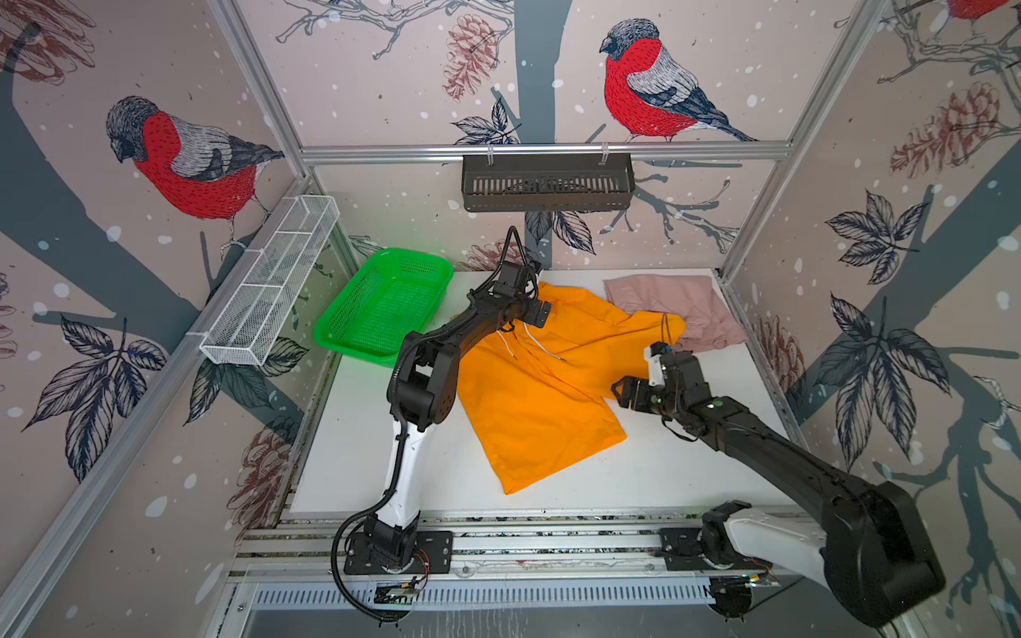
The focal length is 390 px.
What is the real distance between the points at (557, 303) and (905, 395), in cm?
75.1
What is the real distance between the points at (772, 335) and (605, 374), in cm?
47.5
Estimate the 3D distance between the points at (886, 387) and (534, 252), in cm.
87.4
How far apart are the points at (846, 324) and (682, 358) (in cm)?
39.9
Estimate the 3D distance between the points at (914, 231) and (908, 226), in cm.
1.4
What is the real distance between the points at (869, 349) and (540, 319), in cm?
65.6
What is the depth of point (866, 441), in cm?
75.6
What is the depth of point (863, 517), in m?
0.403
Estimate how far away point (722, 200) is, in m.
1.072
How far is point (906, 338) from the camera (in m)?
0.664
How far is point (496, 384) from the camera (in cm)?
98.3
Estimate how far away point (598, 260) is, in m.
1.234
